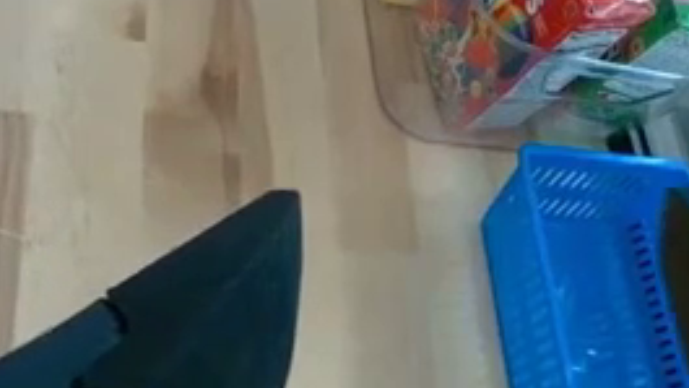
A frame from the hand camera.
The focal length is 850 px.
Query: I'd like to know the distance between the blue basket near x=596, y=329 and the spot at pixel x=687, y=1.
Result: About 173 millimetres
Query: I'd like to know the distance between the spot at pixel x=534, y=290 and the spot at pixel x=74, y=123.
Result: About 212 millimetres
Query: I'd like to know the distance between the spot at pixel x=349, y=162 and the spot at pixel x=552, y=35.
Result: About 117 millimetres
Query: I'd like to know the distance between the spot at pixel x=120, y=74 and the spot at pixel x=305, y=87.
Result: About 90 millimetres
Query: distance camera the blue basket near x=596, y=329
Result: About 439 millimetres
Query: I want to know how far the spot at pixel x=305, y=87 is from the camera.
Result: About 426 millimetres
